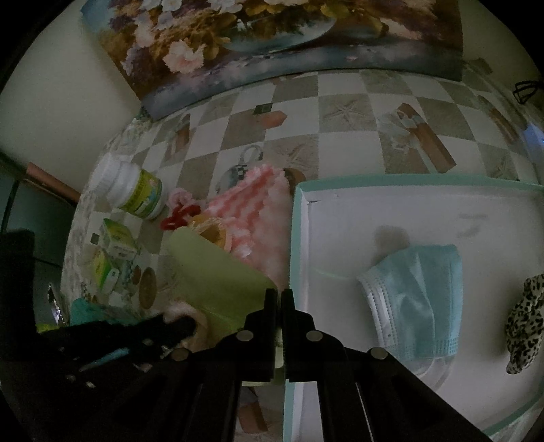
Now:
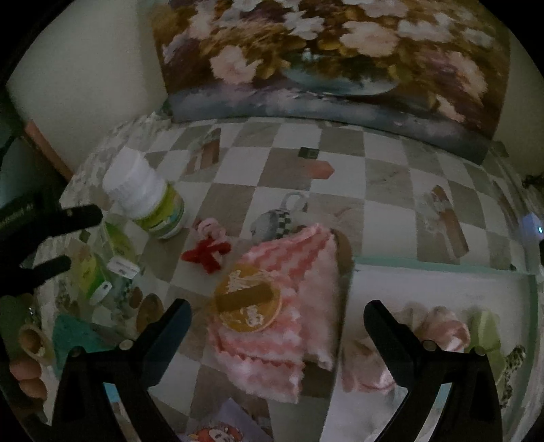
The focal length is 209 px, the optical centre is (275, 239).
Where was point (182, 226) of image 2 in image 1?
[164, 203]
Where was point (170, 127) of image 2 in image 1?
[151, 126]
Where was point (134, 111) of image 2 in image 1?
[120, 123]
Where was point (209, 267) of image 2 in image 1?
hidden
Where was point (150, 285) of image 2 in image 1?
[146, 260]
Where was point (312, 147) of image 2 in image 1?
[266, 102]
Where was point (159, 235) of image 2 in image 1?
[145, 216]
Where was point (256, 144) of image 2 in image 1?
[218, 116]
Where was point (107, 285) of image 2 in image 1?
[115, 271]
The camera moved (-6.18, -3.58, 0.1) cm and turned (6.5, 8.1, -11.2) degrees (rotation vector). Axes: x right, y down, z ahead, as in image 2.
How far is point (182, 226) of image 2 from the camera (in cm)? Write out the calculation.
Match in image 1: (164, 203)
Lens distortion: too large to triangulate
Estimated depth ≈ 22.8 cm
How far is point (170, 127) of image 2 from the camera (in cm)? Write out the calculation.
Match in image 1: (151, 126)
Lens distortion: too large to triangulate
Estimated depth ≈ 34.2 cm
